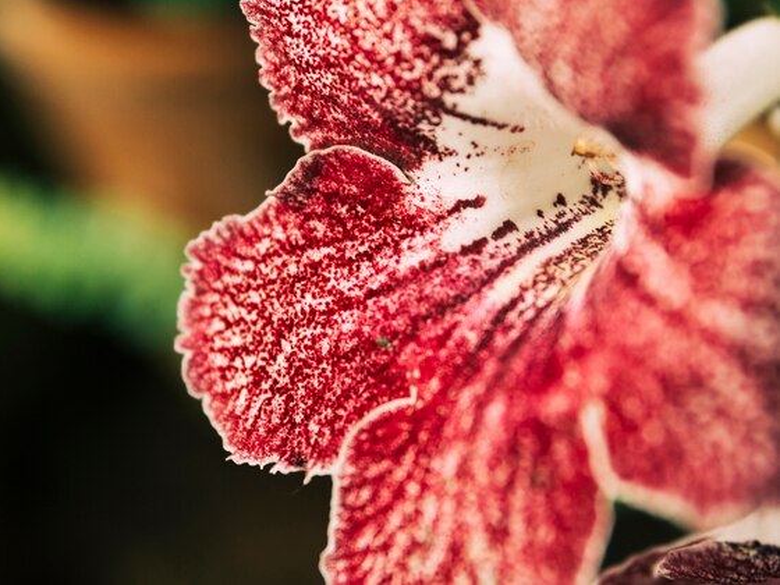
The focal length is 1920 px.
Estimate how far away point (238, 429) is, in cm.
11.2
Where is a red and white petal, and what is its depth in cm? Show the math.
Location: (358, 298)
Endpoints: (187, 369), (613, 194)
Size in the image = √((613 − 187)² + (369 − 194)²) = 461 px
Actual size ≈ 2.7 cm
Distance = focal length × actual size / size in the image = 1920 × 2.7 / 461 = 11.2 cm
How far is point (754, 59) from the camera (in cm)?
10.6
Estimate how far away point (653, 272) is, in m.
0.104
